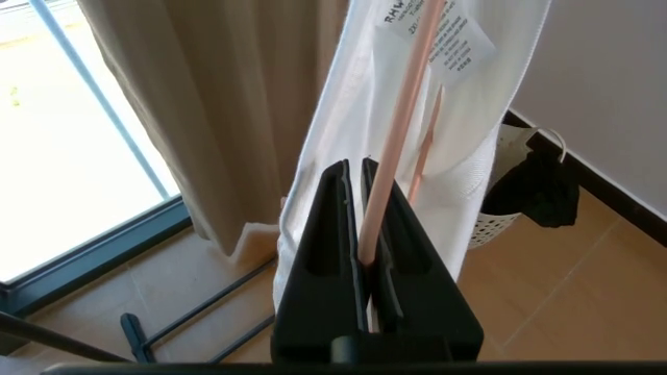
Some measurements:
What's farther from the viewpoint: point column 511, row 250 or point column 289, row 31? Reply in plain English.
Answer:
Between point column 511, row 250 and point column 289, row 31, the object deeper in the scene is point column 511, row 250.
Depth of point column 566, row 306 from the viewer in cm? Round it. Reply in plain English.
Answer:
The camera is separated from point column 566, row 306 by 114 cm.
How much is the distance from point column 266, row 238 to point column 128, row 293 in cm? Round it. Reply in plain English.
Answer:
The direct distance between point column 266, row 238 and point column 128, row 293 works out to 48 cm.
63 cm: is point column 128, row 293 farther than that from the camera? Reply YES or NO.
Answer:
YES
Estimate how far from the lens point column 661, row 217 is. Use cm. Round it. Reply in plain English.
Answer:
The estimated depth of point column 661, row 217 from the camera is 126 cm.
